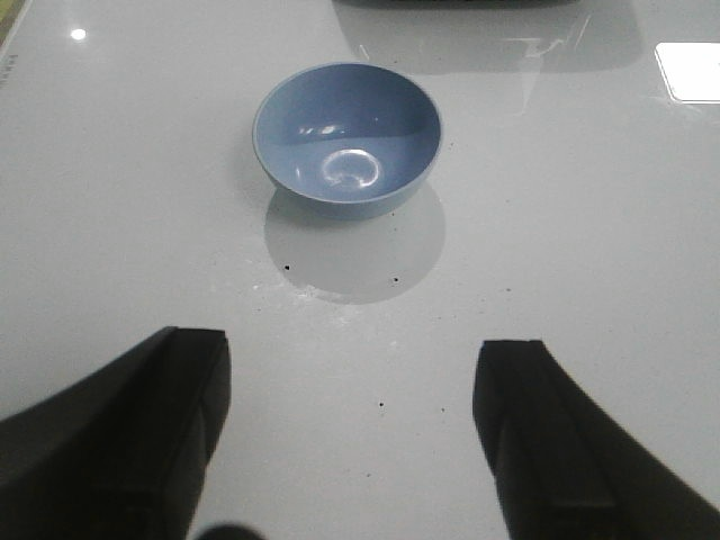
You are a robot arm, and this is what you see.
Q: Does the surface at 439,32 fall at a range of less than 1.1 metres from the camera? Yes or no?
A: Yes.
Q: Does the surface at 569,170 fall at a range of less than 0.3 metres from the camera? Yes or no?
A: No.
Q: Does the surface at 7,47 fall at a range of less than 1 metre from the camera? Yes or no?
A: Yes.
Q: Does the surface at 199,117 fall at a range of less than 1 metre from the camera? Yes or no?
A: Yes.
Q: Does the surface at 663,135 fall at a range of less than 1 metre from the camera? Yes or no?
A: Yes.
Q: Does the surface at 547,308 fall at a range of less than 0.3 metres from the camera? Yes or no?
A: No.
